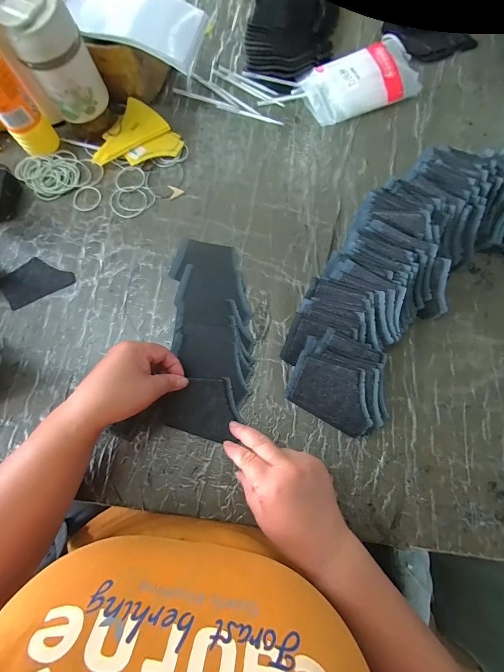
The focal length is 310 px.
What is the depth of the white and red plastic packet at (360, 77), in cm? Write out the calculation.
Endpoints: (304, 101), (410, 65)
Physical size ≈ 17.4 cm
Size in pixels = √((410 - 304)² + (101 - 65)²) = 112 px
Depth = focal length × physical size / size in pixels = 310 × 17.4 / 112 = 48.2 cm
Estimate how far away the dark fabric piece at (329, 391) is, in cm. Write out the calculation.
Endpoints: (290, 376), (372, 424)
Physical size ≈ 11.3 cm
Size in pixels = √((372 - 290)² + (424 - 376)²) = 95 px
Depth = focal length × physical size / size in pixels = 310 × 11.3 / 95 = 36.9 cm
